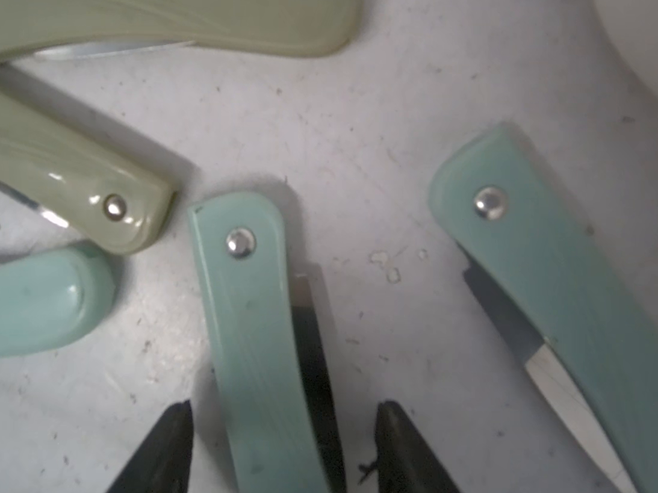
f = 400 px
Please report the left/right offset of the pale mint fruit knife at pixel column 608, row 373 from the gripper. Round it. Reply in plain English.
The left/right displacement of the pale mint fruit knife at pixel column 608, row 373 relative to the tool tip is 7 cm right.

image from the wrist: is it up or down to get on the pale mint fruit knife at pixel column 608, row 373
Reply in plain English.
To aim directly at the pale mint fruit knife at pixel column 608, row 373, the end effector must shift, in its own camera frame, up.

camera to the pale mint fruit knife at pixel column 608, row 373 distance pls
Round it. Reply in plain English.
Seen from the camera, the pale mint fruit knife at pixel column 608, row 373 lies at a depth of 9 cm.

